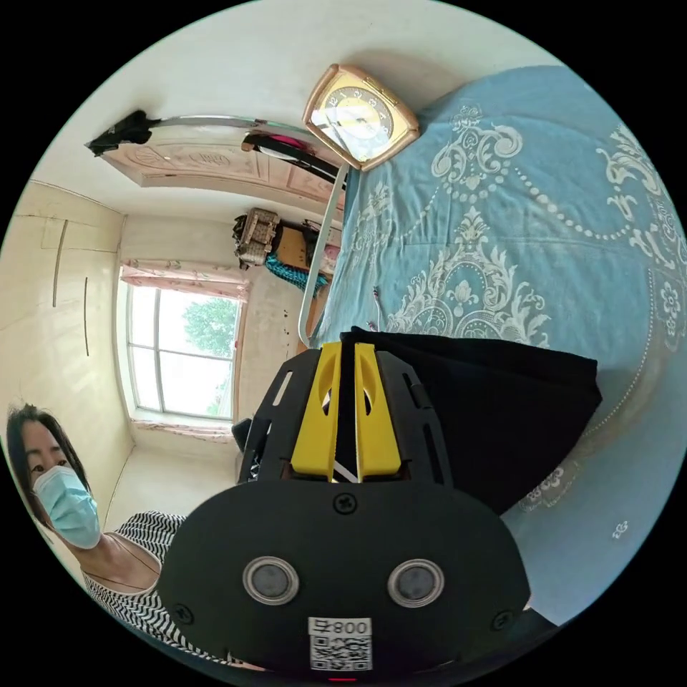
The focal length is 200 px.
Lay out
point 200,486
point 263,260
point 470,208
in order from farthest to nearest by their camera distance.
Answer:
point 200,486
point 263,260
point 470,208

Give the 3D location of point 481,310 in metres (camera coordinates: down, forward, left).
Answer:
(-0.067, 0.298, -0.234)

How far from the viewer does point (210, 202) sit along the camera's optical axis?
172.8 centimetres

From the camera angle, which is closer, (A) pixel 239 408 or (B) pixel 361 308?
(B) pixel 361 308

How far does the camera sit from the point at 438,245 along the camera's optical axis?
394mm

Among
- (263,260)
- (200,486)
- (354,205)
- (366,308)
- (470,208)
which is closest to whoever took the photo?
(470,208)

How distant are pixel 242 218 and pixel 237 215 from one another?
0.406 meters

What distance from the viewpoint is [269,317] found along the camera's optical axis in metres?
3.270

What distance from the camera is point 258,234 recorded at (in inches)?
77.14

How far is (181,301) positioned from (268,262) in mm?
1900

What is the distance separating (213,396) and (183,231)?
3081 mm

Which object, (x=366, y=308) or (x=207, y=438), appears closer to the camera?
(x=366, y=308)

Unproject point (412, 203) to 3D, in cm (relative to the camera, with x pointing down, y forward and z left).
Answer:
(-41.9, 47.2, -19.1)

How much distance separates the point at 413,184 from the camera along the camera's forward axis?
0.468 metres

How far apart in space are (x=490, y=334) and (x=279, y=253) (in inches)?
99.91

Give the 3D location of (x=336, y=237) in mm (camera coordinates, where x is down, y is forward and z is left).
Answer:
(-1392, 2276, 119)

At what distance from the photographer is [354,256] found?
771 mm

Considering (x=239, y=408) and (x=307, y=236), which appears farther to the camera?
(x=239, y=408)

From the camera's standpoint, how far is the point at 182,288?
2.509 m

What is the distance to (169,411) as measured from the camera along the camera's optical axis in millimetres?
3165

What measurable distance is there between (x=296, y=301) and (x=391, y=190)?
3.007 metres

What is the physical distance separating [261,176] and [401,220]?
66.37 inches

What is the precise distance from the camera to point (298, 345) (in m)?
3.556
